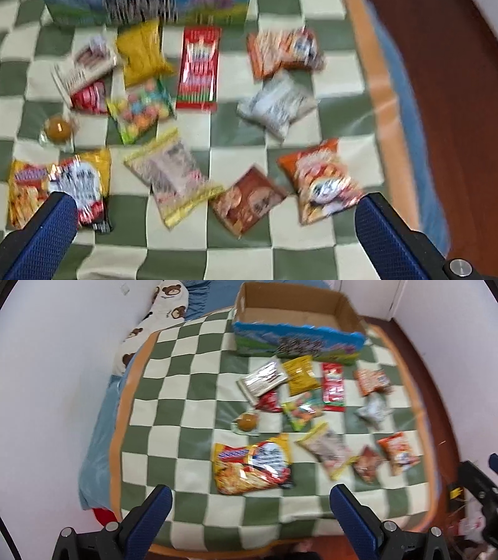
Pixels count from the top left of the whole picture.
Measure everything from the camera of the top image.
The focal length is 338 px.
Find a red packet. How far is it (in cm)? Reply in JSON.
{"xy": [199, 66], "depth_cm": 51.0}
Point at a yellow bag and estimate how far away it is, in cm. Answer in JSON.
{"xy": [142, 53], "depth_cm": 51.0}
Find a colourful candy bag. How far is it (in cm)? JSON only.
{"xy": [142, 111], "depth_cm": 48.4}
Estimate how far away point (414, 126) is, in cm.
46.6
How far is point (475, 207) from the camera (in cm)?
104.3
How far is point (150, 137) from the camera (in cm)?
47.0
